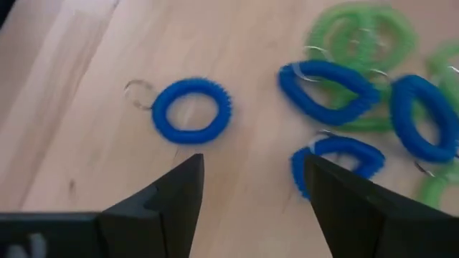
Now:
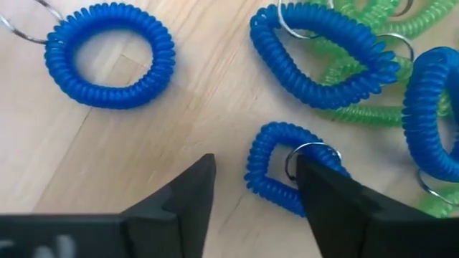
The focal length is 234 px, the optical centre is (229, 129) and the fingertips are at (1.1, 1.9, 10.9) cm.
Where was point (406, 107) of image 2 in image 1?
[393, 116]
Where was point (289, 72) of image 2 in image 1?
[309, 104]
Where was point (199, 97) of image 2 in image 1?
[250, 129]
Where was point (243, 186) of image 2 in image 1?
[291, 185]
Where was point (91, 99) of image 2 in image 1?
[179, 139]
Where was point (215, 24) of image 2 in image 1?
[254, 80]
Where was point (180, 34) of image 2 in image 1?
[233, 89]
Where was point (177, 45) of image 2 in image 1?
[232, 97]
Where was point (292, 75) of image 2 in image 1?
[312, 106]
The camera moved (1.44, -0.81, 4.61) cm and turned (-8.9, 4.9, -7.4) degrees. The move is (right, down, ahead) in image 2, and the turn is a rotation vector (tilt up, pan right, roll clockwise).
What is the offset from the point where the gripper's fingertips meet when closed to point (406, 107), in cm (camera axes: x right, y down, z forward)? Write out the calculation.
In image 1: (393, 116)
Lens distortion: small
Without the rotation = (393, 116) rotated by (8.9, -4.9, 7.4) degrees = (369, 100)
Parallax in x = 369 - 406 = -37 px
Pixels from centre = 369 - 229 = 140 px
Depth = (focal length * move right - pixels from centre * move ahead) / parallax = (234 * 1.44 - 140 * 4.61) / (-37) = (336.96 - 645.4) / (-37) = -308.44 / (-37) = 8.3 cm
Right of the camera = (x - centre x) * depth / focal length = (406 - 229) * 8.3 / 234 = 6.3 cm
Down from the camera = (y - centre y) * depth / focal length = (107 - 129) * 8.3 / 234 = -0.8 cm
Offset = (right, down, depth) - fingertips = (6.3, -0.8, 8.3) - (1.1, 1.9, 10.9) = (5.2, -2.7, -2.6) cm
If I closed now, would that point be between the fingertips? no
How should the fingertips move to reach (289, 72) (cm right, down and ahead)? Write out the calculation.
In image 1: (309, 104)
Lens distortion: small
Without the rotation = (309, 104) rotated by (8.9, -4.9, 7.4) degrees = (294, 77)
Parallax in x = 294 - 289 = 5 px, too small to triangulate
Depth: about 9.1 cm
Right of the camera = (x - centre x) * depth / focal length = (289 - 229) * 9.1 / 234 = 2.3 cm
Down from the camera = (y - centre y) * depth / focal length = (72 - 129) * 9.1 / 234 = -2.2 cm
Offset = (right, down, depth) - fingertips = (2.3, -2.2, 9.1) - (1.1, 1.9, 10.9) = (1.2, -4.1, -1.8) cm
If I closed now, would that point be between the fingertips? no
